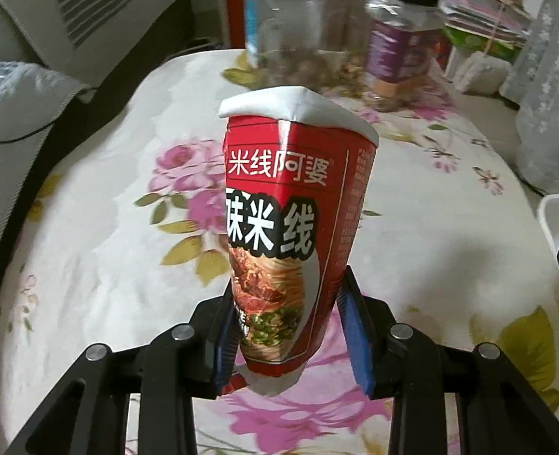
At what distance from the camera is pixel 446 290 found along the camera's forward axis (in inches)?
8.92

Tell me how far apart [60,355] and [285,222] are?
26.7 centimetres

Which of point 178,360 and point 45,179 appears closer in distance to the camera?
point 178,360

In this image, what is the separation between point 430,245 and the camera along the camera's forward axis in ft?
0.812

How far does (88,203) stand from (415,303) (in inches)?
13.37

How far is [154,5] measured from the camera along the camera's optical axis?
599 mm

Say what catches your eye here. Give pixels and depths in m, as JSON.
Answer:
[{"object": "red paper noodle cup", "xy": [294, 217], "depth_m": 0.081}, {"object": "flowered table", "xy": [106, 232], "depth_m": 0.262}]

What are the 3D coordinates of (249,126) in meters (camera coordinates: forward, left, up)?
(0.081, 0.009, 0.028)

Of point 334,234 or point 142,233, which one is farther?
point 142,233

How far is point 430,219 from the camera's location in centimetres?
26.1

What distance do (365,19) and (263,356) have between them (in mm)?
333

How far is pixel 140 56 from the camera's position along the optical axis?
626 millimetres

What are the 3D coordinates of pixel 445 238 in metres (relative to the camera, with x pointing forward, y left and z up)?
(0.250, -0.156, -0.013)

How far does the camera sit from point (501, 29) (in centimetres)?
54.8

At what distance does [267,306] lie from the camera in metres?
0.088

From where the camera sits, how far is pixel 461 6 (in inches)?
22.03

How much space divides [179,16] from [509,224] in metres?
1.080

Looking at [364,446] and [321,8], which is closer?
[364,446]
